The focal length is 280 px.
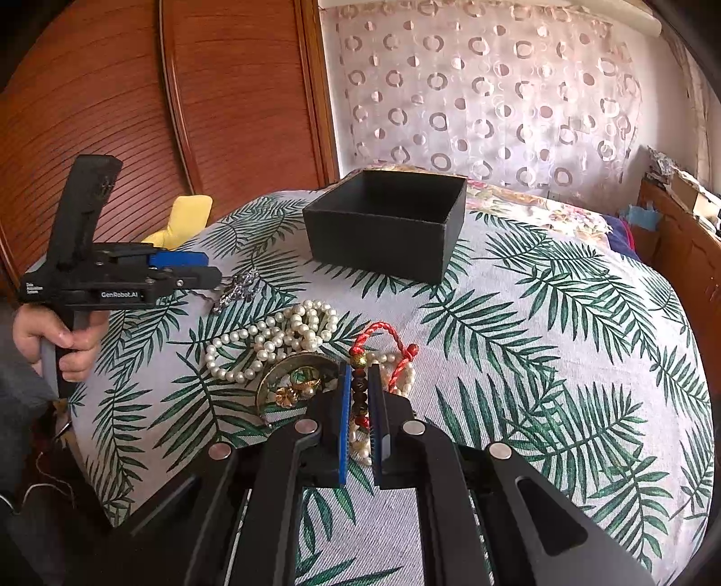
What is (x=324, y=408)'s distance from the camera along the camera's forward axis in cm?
9.0

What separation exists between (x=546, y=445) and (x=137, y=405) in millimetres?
284

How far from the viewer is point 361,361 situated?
0.411ft

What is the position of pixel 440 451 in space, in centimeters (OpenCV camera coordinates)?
(2.2, 4.1, 6.7)

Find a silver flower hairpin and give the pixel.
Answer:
(236, 288)

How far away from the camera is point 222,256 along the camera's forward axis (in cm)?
31.3

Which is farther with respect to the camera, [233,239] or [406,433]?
[233,239]

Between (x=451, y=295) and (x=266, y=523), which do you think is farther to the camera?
(x=451, y=295)

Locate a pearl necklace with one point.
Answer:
(274,338)

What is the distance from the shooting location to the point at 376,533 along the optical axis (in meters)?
0.10

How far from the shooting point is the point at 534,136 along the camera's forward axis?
135.3 cm

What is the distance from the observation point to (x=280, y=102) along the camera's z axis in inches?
36.99

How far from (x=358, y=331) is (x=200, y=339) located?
13.5 centimetres

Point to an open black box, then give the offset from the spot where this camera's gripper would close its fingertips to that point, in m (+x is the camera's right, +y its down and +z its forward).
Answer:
(388, 225), offset (0.021, -0.097, 0.078)

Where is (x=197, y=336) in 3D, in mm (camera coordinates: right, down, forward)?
(-140, 28, 210)

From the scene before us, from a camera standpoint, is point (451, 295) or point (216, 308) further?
point (216, 308)

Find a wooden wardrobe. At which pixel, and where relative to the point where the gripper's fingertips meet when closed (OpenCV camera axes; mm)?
(157, 112), offset (-648, -649, 416)

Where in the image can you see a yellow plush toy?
(180, 221)

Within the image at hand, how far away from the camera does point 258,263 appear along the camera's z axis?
11.26 inches

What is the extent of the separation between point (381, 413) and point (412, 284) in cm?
15.6

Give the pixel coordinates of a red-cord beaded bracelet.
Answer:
[382,347]

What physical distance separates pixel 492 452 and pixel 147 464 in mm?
200

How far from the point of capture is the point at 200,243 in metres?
0.36
